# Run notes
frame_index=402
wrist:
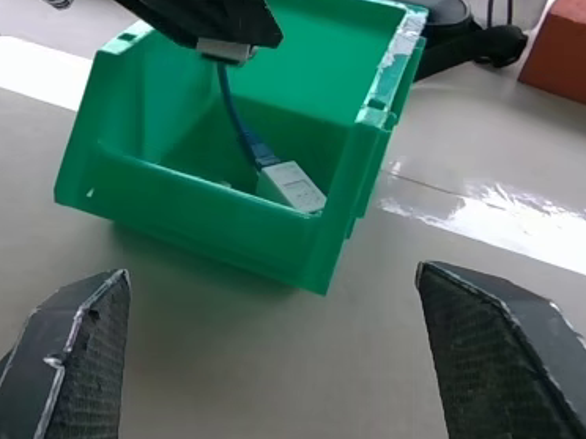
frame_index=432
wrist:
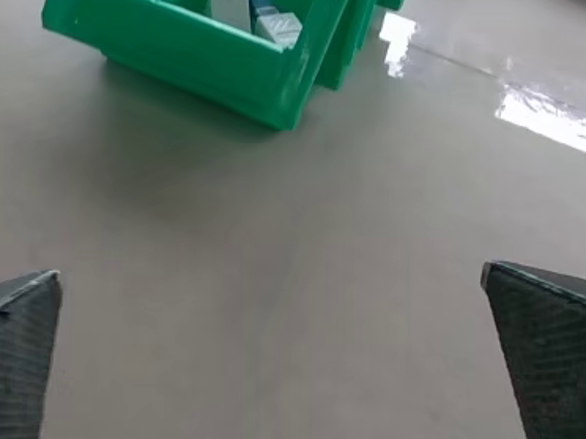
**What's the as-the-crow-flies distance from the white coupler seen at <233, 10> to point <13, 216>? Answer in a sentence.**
As the crow flies, the white coupler seen at <233, 10> to point <13, 216> is 14.4 cm.

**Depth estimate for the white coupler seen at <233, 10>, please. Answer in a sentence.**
The camera sees the white coupler seen at <233, 10> at a depth of 29.4 cm.

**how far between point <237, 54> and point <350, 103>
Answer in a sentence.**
A straight line from point <237, 54> to point <350, 103> would be 7.8 cm long.

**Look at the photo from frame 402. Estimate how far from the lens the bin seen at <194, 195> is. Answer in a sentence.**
The camera depth at the bin seen at <194, 195> is 25.4 cm.

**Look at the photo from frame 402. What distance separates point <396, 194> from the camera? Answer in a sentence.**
The z-distance from the camera to point <396, 194> is 35.5 cm.

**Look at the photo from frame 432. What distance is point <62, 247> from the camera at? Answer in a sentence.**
The depth of point <62, 247> is 21.6 cm.

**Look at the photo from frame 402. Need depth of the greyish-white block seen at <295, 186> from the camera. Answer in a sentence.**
The distance between the lens and the greyish-white block seen at <295, 186> is 29.8 cm.

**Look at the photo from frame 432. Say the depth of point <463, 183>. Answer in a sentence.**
The distance between the lens and point <463, 183> is 27.9 cm.

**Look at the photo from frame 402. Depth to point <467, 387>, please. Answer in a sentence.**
Measured from the camera, point <467, 387> is 8.8 cm away.

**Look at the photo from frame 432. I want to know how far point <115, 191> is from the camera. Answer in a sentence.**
The camera sees point <115, 191> at a depth of 24.0 cm.

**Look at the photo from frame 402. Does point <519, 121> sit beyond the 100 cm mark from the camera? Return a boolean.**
False

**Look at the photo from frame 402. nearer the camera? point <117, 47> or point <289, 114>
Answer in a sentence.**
Between point <289, 114> and point <117, 47>, the nearer to the camera turns out to be point <117, 47>.

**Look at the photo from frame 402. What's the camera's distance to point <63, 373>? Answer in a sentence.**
As far as I can tell, point <63, 373> is 6.6 cm from the camera.

